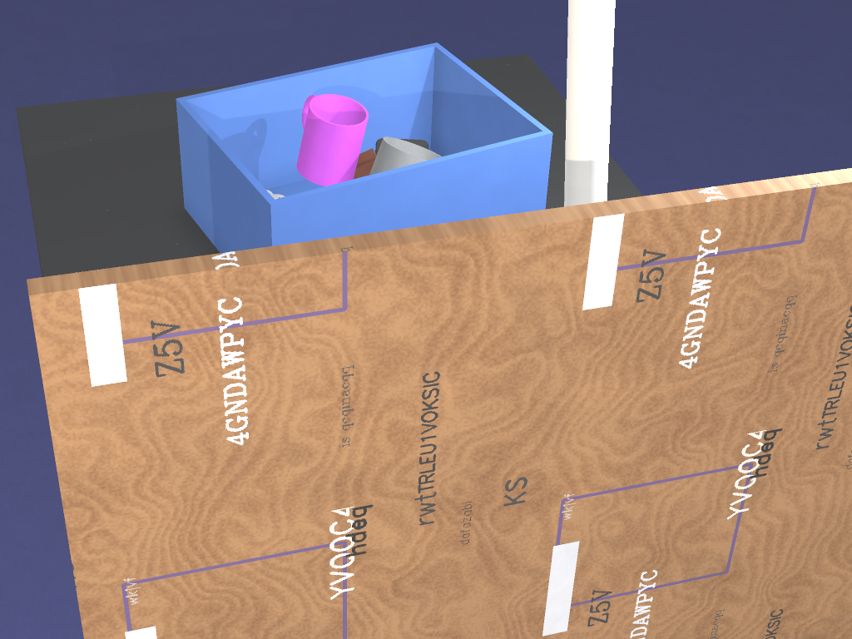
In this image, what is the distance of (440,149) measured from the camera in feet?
6.877

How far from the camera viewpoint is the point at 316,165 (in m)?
1.854

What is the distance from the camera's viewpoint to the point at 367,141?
2057 millimetres

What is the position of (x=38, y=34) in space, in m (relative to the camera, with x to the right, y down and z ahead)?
(-1.057, -0.778, 3.850)

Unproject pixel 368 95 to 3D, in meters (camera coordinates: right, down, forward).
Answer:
(-0.082, -0.320, 2.013)

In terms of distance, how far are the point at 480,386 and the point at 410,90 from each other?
99.3cm

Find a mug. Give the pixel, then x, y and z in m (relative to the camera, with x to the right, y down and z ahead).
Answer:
(331,138), at (-0.122, -0.234, 1.825)

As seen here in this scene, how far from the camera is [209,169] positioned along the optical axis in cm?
182.7

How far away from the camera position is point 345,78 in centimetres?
197.8

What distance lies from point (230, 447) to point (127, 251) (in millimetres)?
847

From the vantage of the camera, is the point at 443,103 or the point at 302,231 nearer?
the point at 302,231

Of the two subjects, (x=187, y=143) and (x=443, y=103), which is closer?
(x=187, y=143)

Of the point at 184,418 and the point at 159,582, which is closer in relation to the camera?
the point at 184,418

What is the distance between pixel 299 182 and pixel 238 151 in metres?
0.115

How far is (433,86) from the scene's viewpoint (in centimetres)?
206.3

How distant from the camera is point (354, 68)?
1.976 m

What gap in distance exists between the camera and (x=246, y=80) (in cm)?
367.2

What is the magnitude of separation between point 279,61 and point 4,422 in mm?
1543
